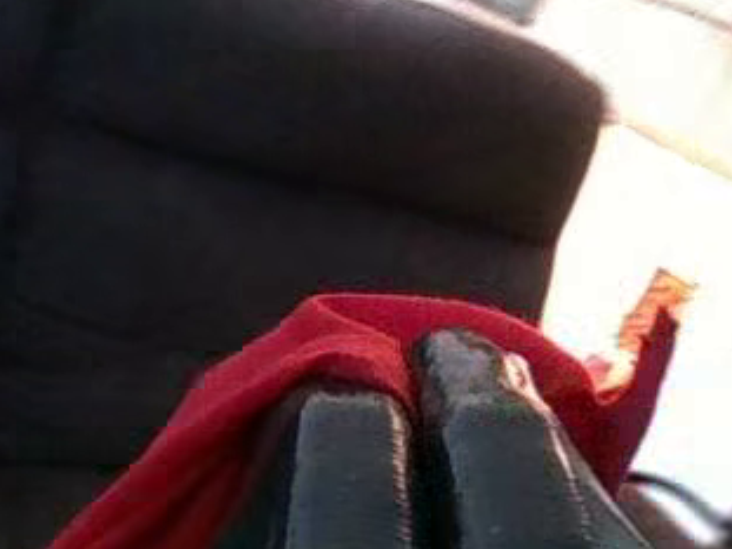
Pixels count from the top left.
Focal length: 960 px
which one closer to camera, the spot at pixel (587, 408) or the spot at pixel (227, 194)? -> spot at pixel (587, 408)
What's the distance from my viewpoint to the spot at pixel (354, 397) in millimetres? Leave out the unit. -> 81
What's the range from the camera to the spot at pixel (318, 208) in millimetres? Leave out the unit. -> 961
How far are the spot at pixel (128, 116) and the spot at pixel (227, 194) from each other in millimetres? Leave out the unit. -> 122
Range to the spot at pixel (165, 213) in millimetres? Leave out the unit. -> 890
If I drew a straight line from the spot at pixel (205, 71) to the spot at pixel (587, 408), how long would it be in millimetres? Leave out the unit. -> 792
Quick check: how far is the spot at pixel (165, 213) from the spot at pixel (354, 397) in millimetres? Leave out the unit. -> 833
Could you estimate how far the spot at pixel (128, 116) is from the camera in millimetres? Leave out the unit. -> 837
